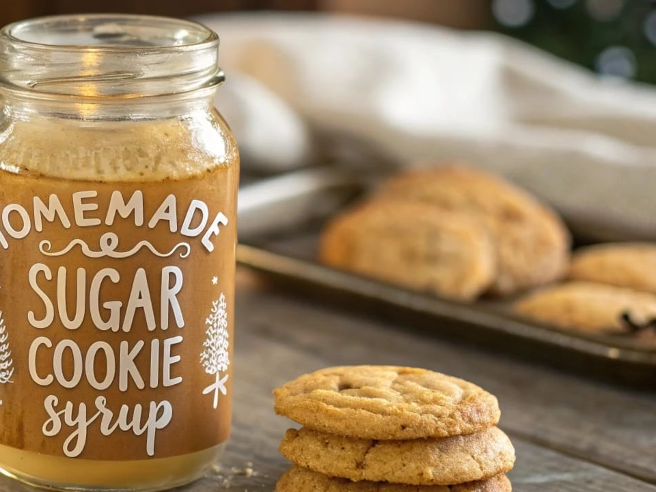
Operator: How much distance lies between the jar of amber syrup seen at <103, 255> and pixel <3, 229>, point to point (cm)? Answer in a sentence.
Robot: Pixel <3, 229> lies at a distance from the jar of amber syrup seen at <103, 255> of about 3.0 centimeters.
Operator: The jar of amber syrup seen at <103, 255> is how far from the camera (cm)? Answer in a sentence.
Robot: Along the camera's viewing axis, the jar of amber syrup seen at <103, 255> is 52.8 centimeters out.
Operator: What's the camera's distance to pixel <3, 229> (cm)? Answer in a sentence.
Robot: From where the picture was taken, pixel <3, 229> is about 53.8 centimeters away.
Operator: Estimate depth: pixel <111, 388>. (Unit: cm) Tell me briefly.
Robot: The distance between the lens and pixel <111, 388> is 53.4 centimeters.
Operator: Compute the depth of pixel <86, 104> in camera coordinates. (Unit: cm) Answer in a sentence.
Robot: Relative to the camera, pixel <86, 104> sits at a depth of 53.4 centimeters.
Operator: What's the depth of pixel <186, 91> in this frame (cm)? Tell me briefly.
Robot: The distance between the lens and pixel <186, 91> is 53.8 centimeters.
